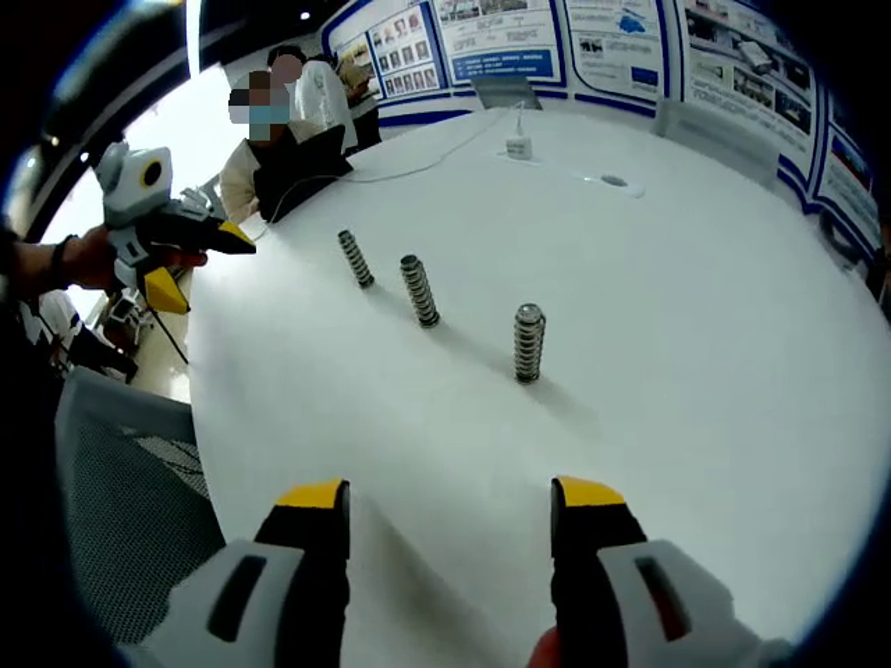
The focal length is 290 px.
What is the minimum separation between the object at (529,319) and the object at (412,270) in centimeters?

6.9 centimetres.

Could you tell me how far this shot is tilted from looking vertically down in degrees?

41°.

